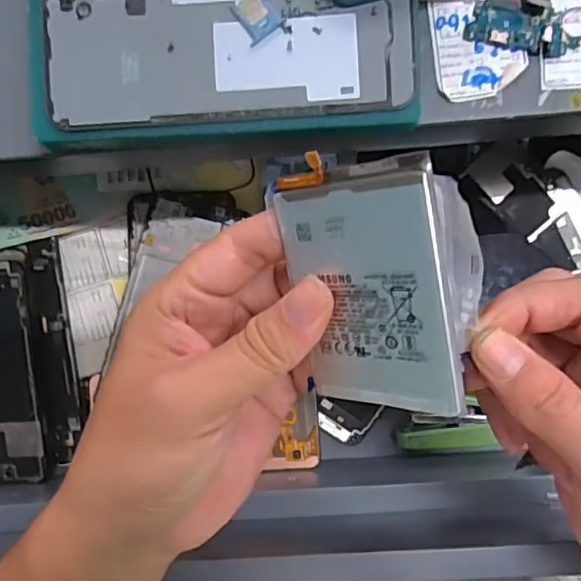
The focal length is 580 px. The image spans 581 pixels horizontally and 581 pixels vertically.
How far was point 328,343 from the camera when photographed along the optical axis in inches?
8.58

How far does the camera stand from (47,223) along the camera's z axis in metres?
0.40

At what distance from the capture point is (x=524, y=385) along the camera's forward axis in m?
0.21

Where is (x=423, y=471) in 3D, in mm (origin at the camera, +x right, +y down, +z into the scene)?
(91, 125, 398)

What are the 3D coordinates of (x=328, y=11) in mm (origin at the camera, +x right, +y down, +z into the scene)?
(15, -116, 251)

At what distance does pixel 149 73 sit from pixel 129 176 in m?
0.16

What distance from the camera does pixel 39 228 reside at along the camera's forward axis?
1.307 ft

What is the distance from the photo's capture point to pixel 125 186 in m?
0.41

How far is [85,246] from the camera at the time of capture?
0.41 metres

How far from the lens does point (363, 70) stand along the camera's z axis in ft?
0.82

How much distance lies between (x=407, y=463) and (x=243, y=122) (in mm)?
269

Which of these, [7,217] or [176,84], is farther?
[7,217]

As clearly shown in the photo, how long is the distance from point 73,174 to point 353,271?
0.28 meters

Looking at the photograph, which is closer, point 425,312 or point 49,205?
point 425,312

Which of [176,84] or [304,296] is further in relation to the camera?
[176,84]

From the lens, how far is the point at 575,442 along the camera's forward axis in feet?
0.66

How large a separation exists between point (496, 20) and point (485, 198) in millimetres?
159

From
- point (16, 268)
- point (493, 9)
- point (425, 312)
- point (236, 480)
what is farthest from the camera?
point (16, 268)

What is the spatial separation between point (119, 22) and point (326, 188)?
127 mm

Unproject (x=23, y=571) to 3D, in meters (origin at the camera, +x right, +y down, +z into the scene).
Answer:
(-0.107, 0.113, 0.224)

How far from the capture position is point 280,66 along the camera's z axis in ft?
0.82

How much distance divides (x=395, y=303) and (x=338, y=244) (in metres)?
0.03

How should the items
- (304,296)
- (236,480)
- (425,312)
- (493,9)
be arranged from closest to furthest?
(425,312) < (304,296) < (236,480) < (493,9)
